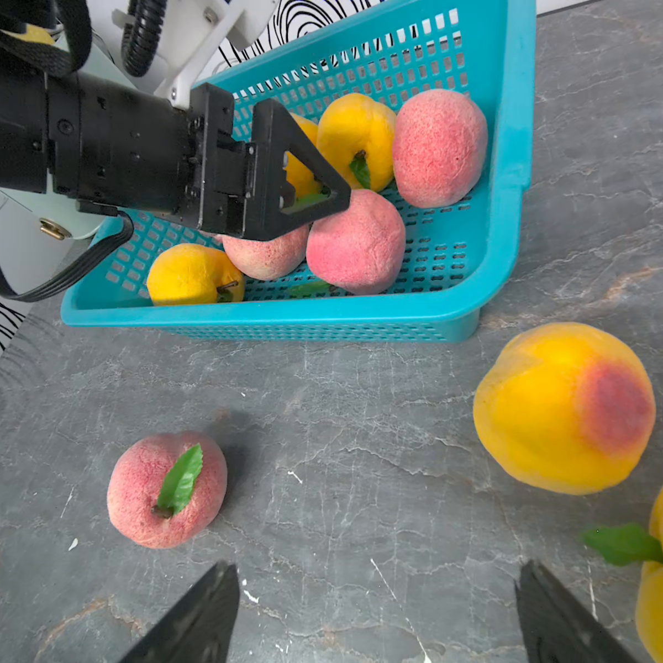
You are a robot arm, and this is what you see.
- If I flick the pink peach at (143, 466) sideways toward whichever left-or-right border of the image is farthest, does it go left or right?
a. left b. right
- b.
- If you stood in front of the camera looking at it, would the pink peach be on your left?
a. no b. yes
- a.
